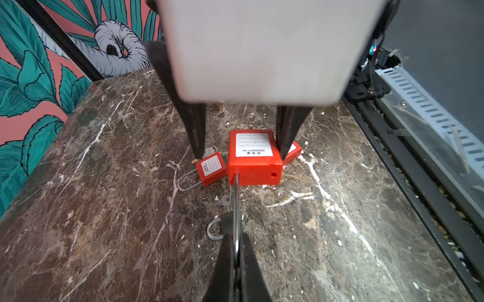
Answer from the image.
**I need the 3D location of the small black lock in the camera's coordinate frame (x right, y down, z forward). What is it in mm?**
(-19, 106, 235)

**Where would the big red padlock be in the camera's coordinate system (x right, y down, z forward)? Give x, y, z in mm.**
(13, 10, 118)

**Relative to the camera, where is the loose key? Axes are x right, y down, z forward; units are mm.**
(-24, 83, 265)

